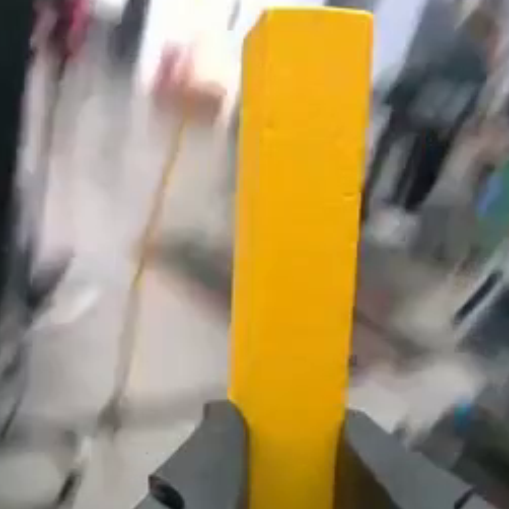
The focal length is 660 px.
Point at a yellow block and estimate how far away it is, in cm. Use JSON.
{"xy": [305, 80], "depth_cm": 9.1}
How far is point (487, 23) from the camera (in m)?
3.792
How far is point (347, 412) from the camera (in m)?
0.104
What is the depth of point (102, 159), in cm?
409.9
